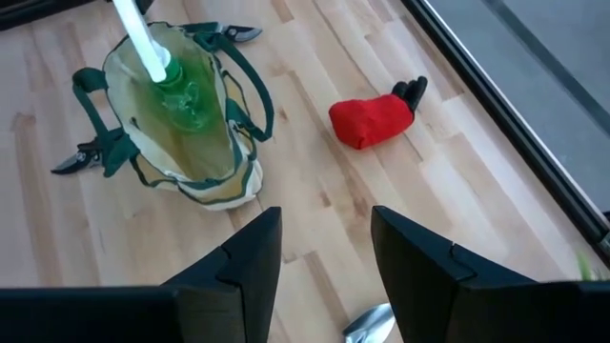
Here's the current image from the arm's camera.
The distance from the camera to the spot at pixel (314,129) is 459mm.
Comparing the spot at pixel (274,26) and the spot at pixel (185,274), the smaller distance from the camera belongs to the spot at pixel (185,274).
The z-distance from the camera to the spot at pixel (569,92) is 1514mm.
Seen from the camera, the spot at pixel (309,95) lies at a depth of 478mm.
Of the spot at pixel (584,64) and the spot at pixel (518,210), the shallower in depth is the spot at pixel (518,210).
